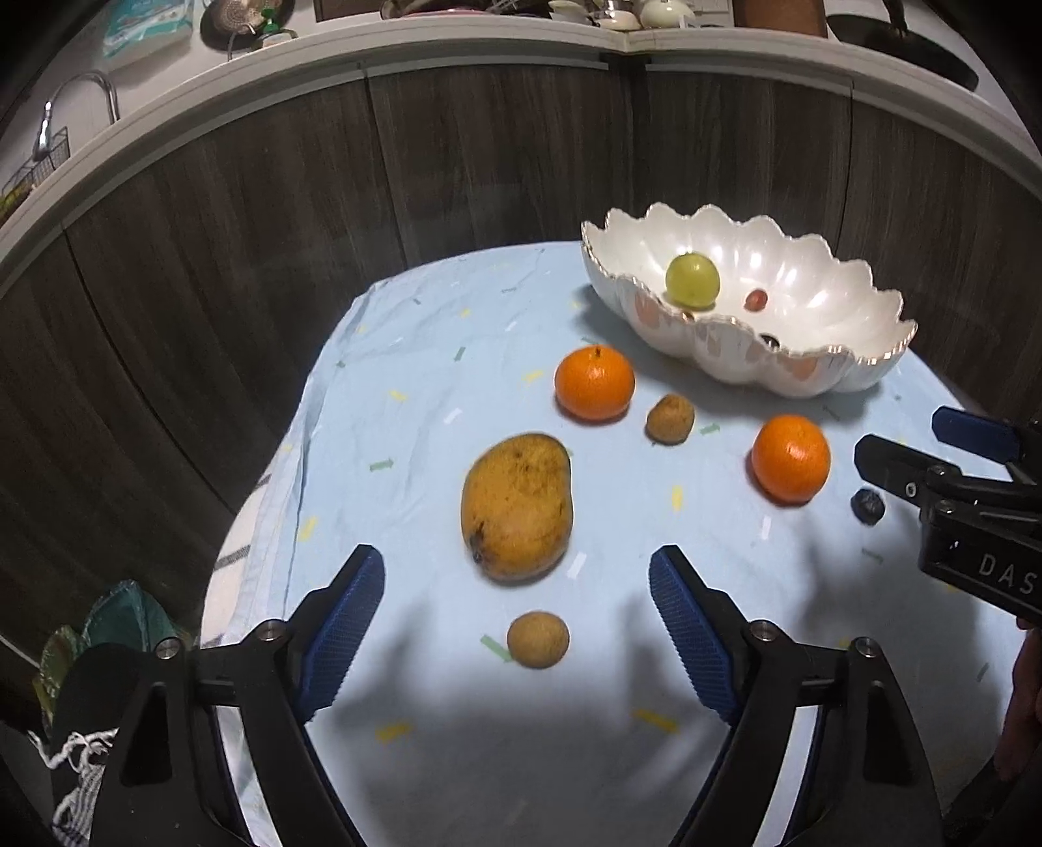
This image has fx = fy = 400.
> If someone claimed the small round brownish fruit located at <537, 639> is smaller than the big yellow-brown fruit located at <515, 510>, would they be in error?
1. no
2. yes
1
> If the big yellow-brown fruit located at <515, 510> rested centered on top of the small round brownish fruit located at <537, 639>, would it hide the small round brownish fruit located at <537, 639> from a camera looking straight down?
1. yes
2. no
1
